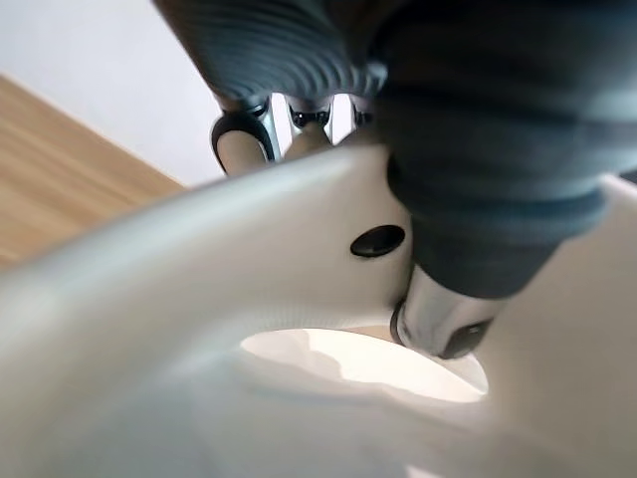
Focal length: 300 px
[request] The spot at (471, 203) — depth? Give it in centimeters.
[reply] 4.8 cm
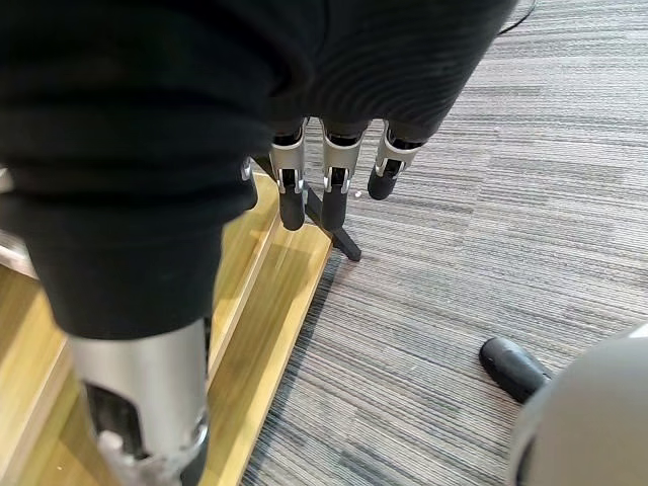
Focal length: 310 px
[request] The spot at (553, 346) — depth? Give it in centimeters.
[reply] 46.8 cm
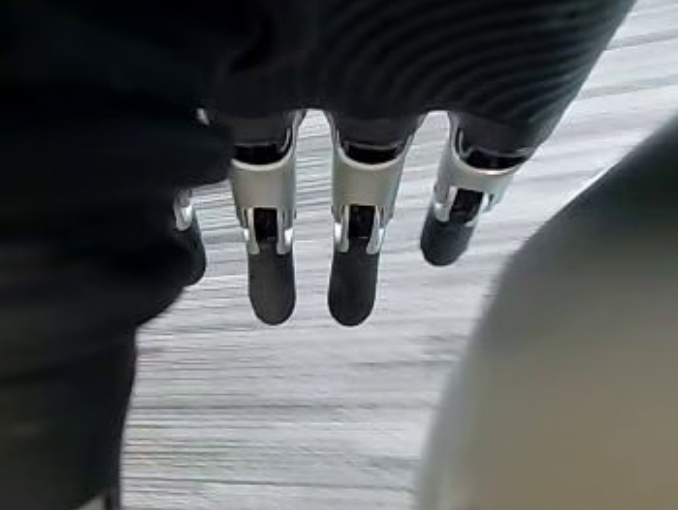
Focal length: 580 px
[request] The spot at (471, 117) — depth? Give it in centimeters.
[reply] 8.9 cm
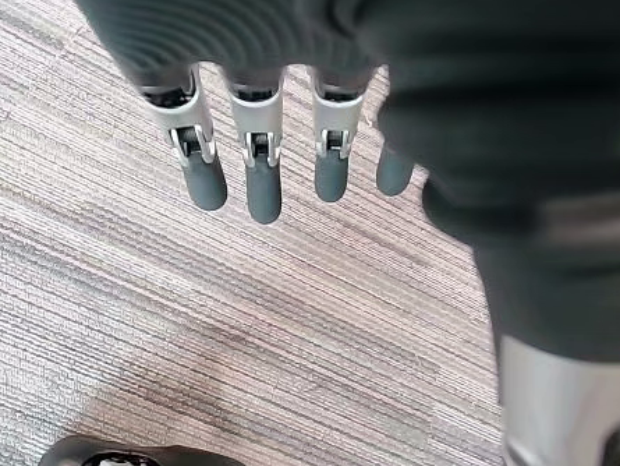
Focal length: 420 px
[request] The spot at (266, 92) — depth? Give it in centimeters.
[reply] 13.1 cm
